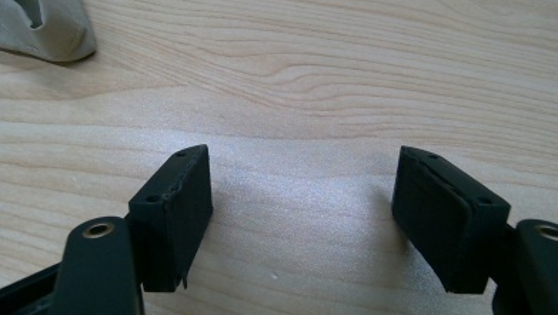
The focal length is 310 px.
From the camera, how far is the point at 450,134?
12.2 cm

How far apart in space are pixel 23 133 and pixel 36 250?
0.049 metres

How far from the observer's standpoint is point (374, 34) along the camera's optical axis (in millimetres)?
148

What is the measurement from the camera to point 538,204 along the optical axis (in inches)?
4.28

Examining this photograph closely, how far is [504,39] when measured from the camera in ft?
0.487

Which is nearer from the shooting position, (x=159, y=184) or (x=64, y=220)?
(x=159, y=184)

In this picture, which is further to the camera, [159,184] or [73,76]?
[73,76]

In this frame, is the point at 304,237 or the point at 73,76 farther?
the point at 73,76

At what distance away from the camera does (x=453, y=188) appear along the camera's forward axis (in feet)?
0.230

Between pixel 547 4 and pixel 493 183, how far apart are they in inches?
4.67

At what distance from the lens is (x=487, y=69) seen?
0.139 metres

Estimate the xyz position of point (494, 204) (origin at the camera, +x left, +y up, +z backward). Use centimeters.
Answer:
(-4.4, -1.0, -6.3)

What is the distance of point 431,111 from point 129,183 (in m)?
0.121

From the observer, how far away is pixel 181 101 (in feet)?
0.419

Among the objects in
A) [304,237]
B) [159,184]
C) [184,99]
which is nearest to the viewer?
[159,184]

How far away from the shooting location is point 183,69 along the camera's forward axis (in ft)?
0.447

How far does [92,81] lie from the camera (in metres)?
0.132

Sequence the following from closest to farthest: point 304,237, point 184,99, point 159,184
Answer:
point 159,184, point 304,237, point 184,99

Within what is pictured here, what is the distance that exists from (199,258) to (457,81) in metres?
0.128

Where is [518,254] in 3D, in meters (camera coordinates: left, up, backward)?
(-0.047, -0.019, -0.060)

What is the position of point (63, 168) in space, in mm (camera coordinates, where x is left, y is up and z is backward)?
(79, -4, -113)

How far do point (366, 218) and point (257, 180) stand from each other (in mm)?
40

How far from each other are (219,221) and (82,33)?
0.345 ft
